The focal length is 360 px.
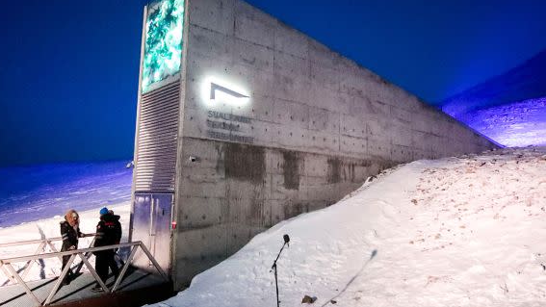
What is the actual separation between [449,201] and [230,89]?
6.98m

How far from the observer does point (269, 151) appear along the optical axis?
11284 millimetres

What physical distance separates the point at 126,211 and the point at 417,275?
15.3 meters

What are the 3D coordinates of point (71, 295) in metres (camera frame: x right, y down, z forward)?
(-4.41, 3.08, 7.67)

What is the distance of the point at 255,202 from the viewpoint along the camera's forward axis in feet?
35.7

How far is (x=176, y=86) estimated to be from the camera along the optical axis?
974 centimetres

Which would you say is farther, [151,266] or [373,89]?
[373,89]

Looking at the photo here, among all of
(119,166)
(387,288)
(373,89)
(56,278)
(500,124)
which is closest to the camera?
(387,288)

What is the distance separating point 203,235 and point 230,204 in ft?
3.77

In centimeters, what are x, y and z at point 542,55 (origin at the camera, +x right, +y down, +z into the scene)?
(5250, -1966, 7635)

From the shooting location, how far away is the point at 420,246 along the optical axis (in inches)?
351

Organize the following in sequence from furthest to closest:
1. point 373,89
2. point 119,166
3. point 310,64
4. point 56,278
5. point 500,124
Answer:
point 119,166
point 500,124
point 373,89
point 310,64
point 56,278

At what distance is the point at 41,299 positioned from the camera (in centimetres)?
739

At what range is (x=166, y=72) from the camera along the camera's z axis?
1021 centimetres

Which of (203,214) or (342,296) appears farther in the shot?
(203,214)

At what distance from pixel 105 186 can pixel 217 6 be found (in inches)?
1016

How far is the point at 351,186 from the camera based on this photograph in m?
13.9

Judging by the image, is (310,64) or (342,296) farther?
(310,64)

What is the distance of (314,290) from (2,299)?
21.5 feet

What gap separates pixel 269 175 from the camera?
11253 millimetres

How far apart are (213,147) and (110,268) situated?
14.4 feet

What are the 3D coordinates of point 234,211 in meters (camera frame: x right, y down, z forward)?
(-1.16, 1.61, 10.36)

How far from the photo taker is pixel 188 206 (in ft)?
30.8
